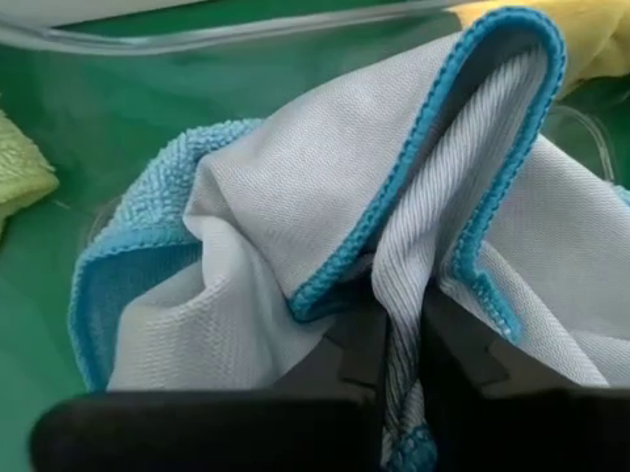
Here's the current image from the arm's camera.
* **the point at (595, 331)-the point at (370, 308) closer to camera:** the point at (370, 308)
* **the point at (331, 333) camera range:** 3.0in
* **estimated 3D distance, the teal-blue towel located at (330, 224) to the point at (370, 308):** 0.8in
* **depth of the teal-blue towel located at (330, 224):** 3.8in
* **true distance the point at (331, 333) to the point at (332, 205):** 1.2in
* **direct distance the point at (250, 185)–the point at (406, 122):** 1.5in
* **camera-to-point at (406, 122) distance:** 3.7in
